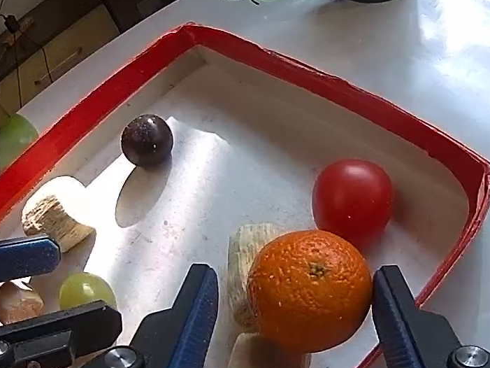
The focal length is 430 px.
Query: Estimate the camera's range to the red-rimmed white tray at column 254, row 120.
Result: 22.4 centimetres
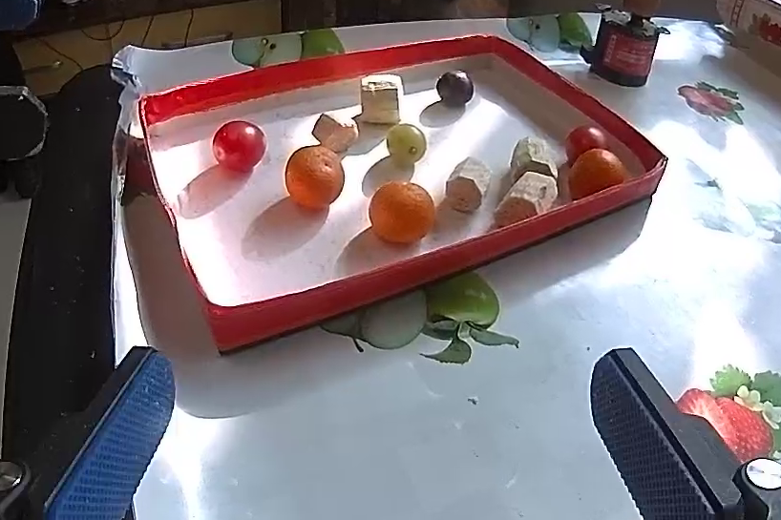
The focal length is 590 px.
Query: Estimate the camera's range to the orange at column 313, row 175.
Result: 31.8 centimetres
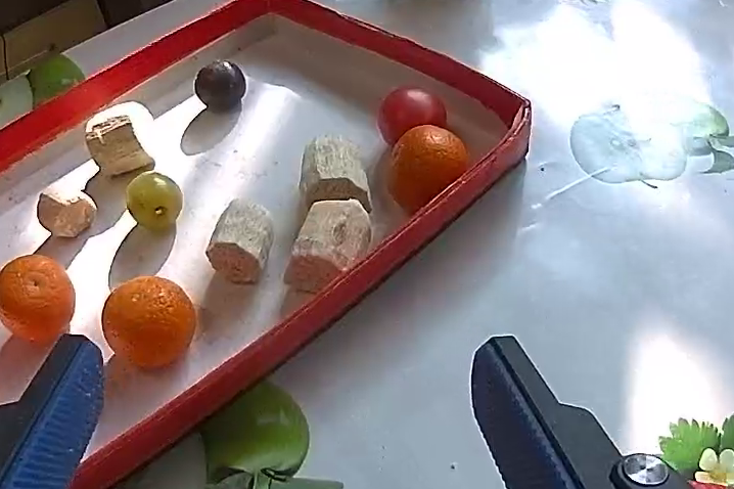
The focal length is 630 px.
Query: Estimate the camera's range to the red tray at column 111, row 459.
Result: 17.9 centimetres
